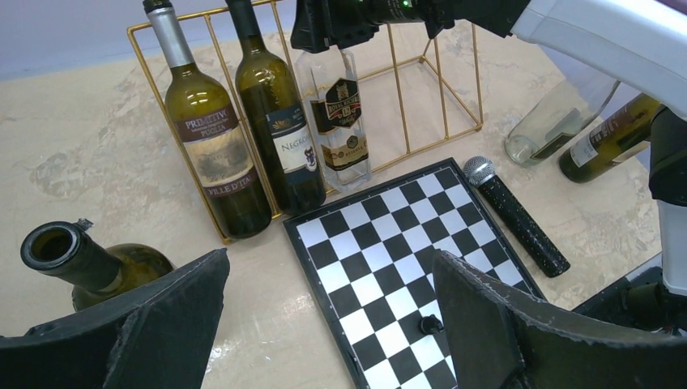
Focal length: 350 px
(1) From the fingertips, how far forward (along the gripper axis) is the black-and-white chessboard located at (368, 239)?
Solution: ~0.218 meters
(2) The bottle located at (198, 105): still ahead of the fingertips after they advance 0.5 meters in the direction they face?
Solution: no
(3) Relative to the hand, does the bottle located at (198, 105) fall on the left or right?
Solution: left
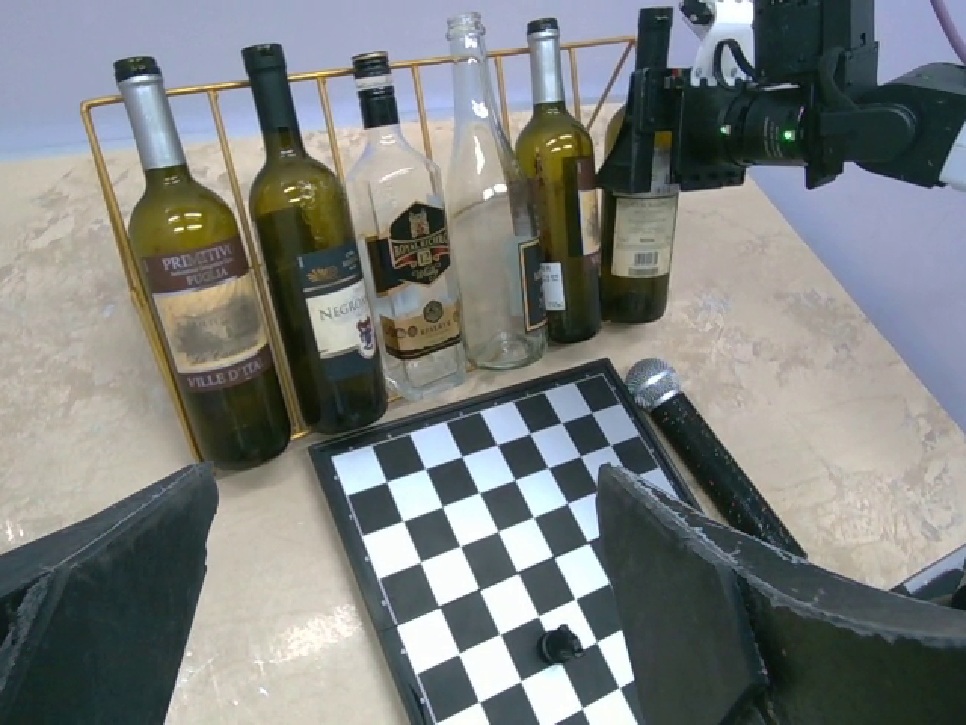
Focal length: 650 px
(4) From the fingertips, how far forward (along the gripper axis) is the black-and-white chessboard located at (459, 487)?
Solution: ~0.209 meters
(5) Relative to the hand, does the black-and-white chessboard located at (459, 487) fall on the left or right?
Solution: right
